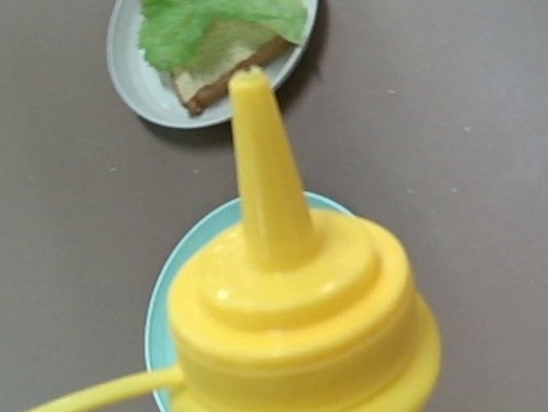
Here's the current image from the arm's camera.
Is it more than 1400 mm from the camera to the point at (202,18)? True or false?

False.

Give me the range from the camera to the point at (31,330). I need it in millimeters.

The point at (31,330) sits about 605 mm away.

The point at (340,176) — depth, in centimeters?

I'd say 50.7 cm.

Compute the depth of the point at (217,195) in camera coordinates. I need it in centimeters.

It's 55.4 cm away.

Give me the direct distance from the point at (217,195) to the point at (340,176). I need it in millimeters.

Around 106 mm.

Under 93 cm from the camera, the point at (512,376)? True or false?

True.

